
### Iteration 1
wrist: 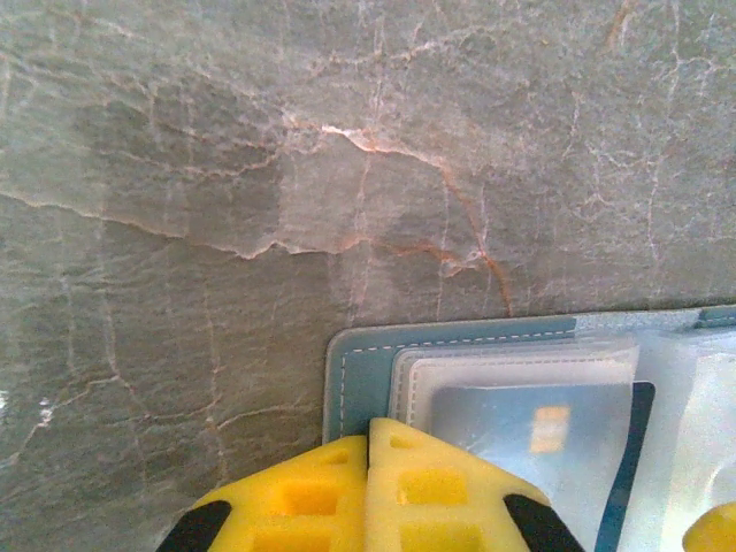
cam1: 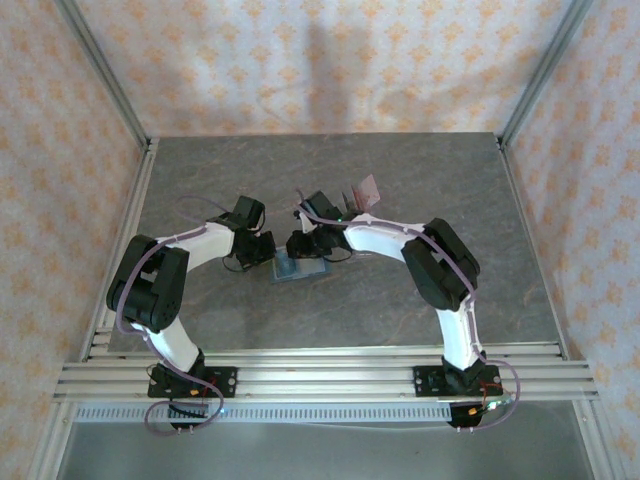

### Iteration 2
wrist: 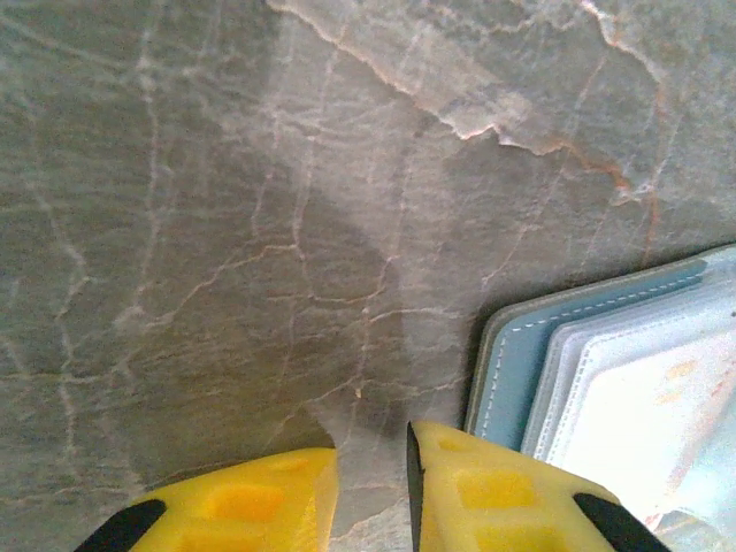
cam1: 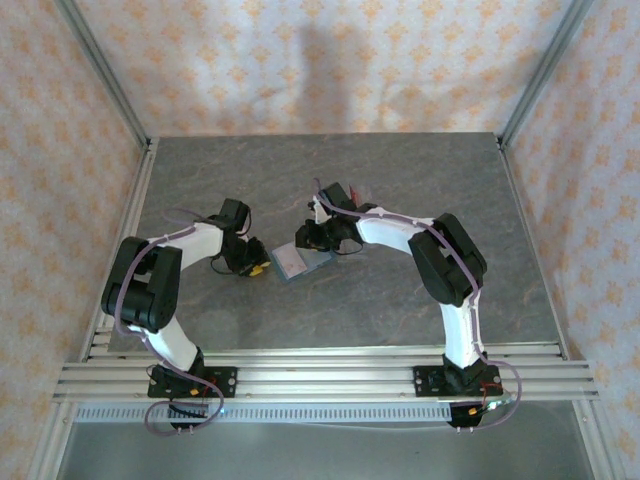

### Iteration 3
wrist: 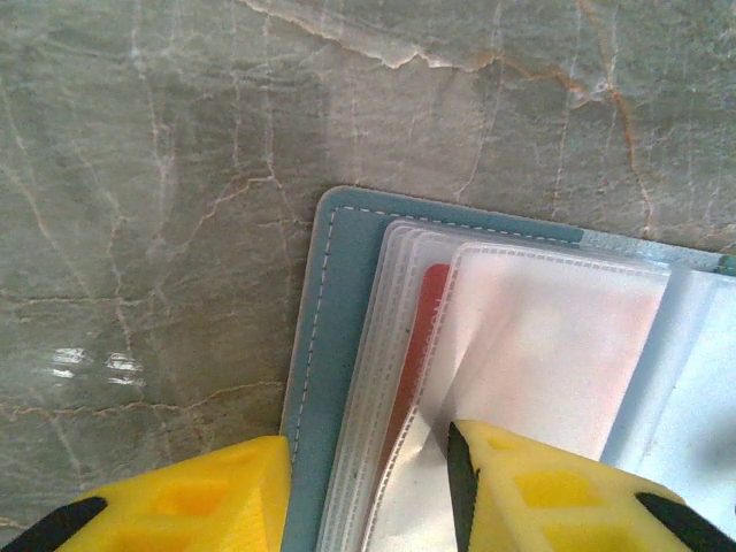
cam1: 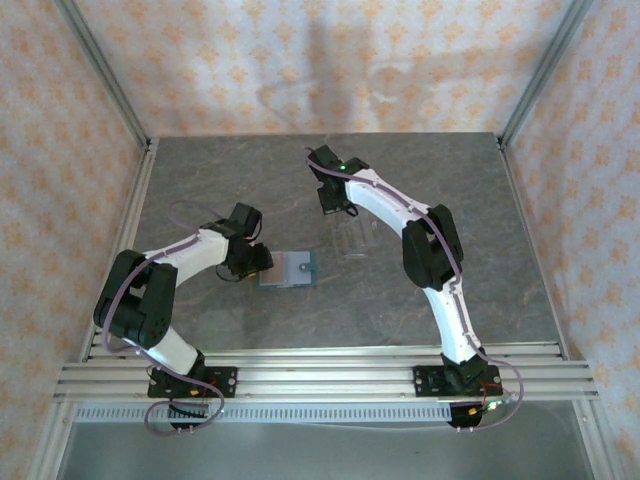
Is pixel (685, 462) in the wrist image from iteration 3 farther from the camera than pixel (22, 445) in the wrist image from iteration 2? yes
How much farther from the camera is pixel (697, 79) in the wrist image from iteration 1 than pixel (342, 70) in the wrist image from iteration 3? 21 mm
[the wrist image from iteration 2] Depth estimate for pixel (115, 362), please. approx. 64 mm
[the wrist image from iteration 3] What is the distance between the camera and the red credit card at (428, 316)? approx. 85 mm
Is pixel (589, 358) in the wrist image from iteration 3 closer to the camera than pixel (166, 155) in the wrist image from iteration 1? no
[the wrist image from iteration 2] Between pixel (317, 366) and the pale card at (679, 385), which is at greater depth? the pale card at (679, 385)
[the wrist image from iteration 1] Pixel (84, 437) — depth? approx. 77 mm
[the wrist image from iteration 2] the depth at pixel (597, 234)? approx. 90 mm
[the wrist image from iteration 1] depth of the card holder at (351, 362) approx. 91 mm
